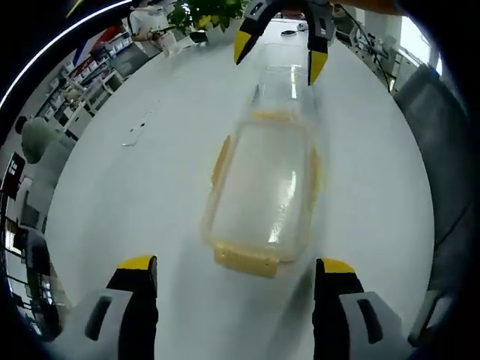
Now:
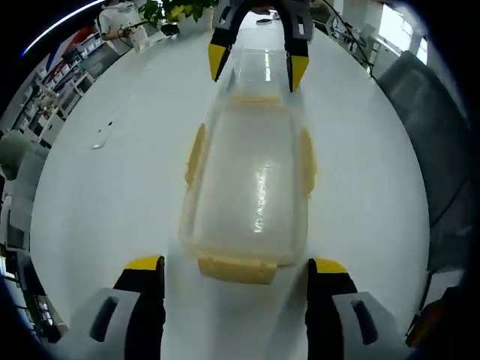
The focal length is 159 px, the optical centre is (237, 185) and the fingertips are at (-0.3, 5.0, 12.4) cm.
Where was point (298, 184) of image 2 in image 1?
[306, 193]
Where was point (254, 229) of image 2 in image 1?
[265, 228]
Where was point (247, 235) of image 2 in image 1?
[257, 232]
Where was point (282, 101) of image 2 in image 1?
[300, 119]
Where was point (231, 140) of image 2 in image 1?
[252, 152]
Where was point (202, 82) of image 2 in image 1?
[229, 92]
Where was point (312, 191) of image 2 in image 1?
[317, 200]
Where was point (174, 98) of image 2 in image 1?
[202, 108]
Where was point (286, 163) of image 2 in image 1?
[298, 174]
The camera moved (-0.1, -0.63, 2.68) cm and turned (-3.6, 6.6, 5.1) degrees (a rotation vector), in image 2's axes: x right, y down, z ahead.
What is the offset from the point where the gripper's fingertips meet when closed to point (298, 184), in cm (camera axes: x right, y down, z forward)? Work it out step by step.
In image 1: (306, 193)
Lens distortion: too large to triangulate
Estimated depth ≈ 14.7 cm
Right of the camera ≈ 5.9 cm
Down from the camera ≈ -0.2 cm
From the fingertips = (right, down, depth) - fingertips = (5.9, -0.2, 14.7) - (-0.3, 5.0, 12.4) = (6.2, -5.2, 2.3) cm
Between the fingers? no
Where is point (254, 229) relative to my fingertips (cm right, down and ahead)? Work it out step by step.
In image 1: (265, 228)
Lens distortion: small
Corrected for the turn = (265, 228) rotated by (3.6, -6.6, -5.1) degrees = (249, 215)
Disparity in y = 215 - 229 = -14 px
Pixels from centre = 215 - 185 = 30 px
Depth = (focal length * move down - pixels from centre * move ahead) / disparity = (159 * (-0.63) - 30 * 2.68) / (-14) = (-100.17 - 80.4) / (-14) = -180.57 / (-14) = 12.9 cm
Right of the camera = (x - centre x) * depth / focal length = (254 - 237) * 12.9 / 159 = 1.4 cm
Down from the camera = (y - centre y) * depth / focal length = (229 - 185) * 12.9 / 159 = 3.6 cm
From the fingertips = (right, down, depth) - fingertips = (1.4, 3.6, 12.9) - (-0.3, 5.0, 12.4) = (1.7, -1.4, 0.5) cm
Between the fingers? maybe
